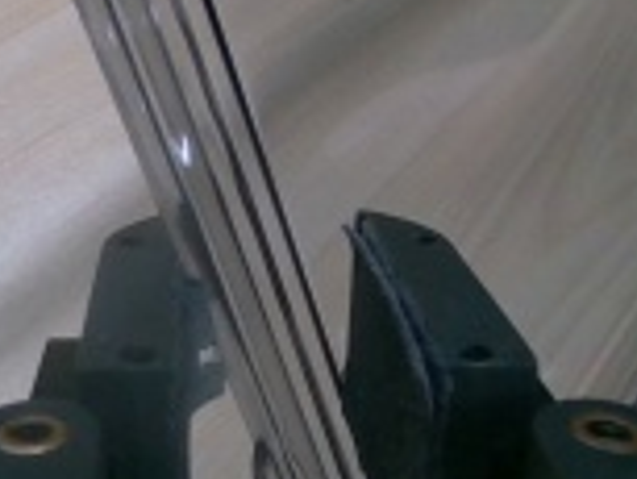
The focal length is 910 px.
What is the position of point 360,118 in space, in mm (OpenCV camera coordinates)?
(9, -29, 224)

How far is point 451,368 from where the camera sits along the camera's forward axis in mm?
76

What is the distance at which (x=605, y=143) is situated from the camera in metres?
0.253

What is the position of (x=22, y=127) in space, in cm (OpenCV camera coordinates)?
(-6.3, -2.4, 18.5)

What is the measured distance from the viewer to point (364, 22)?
9.56 inches

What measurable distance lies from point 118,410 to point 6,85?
0.447 ft

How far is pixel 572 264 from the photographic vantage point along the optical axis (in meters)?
0.224

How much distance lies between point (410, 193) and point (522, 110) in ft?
0.166

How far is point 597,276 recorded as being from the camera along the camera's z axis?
0.739 feet

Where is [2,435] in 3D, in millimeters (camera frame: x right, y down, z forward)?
(-25, 15, 67)

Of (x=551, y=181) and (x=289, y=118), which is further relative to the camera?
(x=551, y=181)

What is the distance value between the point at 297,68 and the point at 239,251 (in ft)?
0.494

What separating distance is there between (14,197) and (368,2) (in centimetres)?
11.8

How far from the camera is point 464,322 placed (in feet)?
0.277

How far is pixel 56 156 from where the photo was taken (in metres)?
0.184

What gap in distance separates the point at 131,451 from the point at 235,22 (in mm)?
169

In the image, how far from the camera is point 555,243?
0.740 feet

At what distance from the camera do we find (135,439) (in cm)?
7.2

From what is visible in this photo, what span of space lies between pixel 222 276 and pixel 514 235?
0.150 m
